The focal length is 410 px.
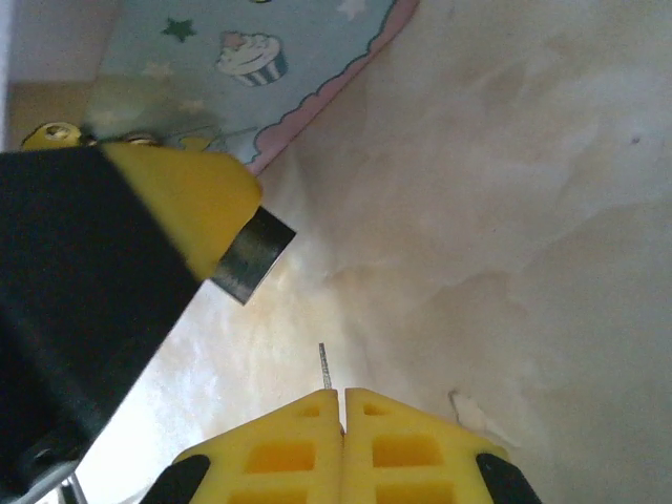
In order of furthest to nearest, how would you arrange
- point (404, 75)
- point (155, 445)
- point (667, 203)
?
point (155, 445) → point (404, 75) → point (667, 203)

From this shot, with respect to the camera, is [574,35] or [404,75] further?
[404,75]

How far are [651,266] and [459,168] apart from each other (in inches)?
1.57

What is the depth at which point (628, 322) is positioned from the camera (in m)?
0.07

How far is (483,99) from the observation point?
0.09 m

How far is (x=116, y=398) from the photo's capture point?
2.74 inches

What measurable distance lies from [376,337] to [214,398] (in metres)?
0.11

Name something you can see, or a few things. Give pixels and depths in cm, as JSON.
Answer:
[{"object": "key", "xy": [324, 368], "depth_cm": 12.1}]

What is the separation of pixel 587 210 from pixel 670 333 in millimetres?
23

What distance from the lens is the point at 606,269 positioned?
0.07 m

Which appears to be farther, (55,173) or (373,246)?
(373,246)

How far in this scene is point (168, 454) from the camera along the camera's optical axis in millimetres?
227

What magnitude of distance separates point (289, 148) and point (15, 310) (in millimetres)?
93

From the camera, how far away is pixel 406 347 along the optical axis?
100mm

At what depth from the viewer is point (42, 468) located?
0.225ft

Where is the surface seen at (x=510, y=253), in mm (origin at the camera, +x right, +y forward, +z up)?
(34, 81, 1)

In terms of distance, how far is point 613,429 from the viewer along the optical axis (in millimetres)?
67

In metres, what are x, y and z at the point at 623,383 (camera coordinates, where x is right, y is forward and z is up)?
(0.046, 0.066, -0.021)
